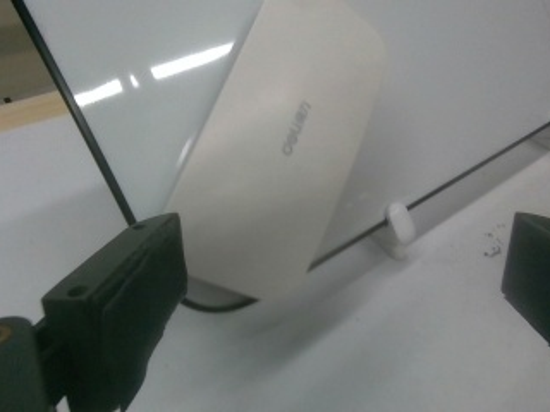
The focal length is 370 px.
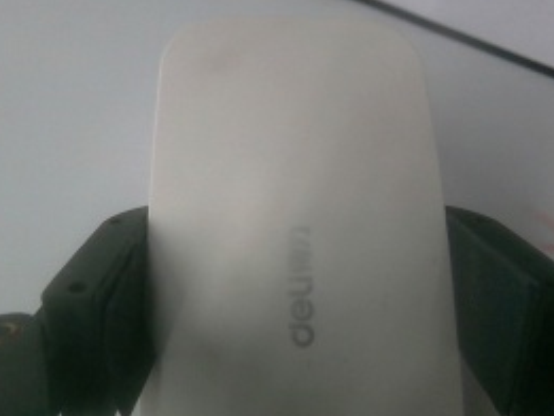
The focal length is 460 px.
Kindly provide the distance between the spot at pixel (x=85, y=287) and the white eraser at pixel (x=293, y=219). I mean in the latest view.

The distance separating the spot at pixel (x=85, y=287) and the white eraser at pixel (x=293, y=219) is roughly 4.1cm.

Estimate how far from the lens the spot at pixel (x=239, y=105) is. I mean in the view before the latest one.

The depth of the spot at pixel (x=239, y=105) is 14.5cm.

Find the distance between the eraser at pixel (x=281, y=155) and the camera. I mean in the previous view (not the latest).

In camera coordinates, the eraser at pixel (x=281, y=155) has a depth of 14.8cm.

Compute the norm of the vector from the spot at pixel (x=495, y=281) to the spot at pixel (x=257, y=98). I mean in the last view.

The distance of the spot at pixel (x=495, y=281) from the spot at pixel (x=257, y=98) is about 5.9cm.

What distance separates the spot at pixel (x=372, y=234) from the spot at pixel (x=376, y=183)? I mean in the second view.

The actual distance between the spot at pixel (x=372, y=234) and the spot at pixel (x=376, y=183) is close to 1.1cm.

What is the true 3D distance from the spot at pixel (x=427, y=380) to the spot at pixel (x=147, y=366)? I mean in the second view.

The distance from the spot at pixel (x=427, y=380) to the spot at pixel (x=147, y=366) is 5.2cm.

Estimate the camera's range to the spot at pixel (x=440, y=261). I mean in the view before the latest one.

The spot at pixel (x=440, y=261) sits 20.8cm from the camera.

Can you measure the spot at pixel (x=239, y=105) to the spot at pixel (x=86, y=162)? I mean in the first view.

The estimated distance from the spot at pixel (x=86, y=162) to the spot at pixel (x=239, y=105) is 19.1cm.

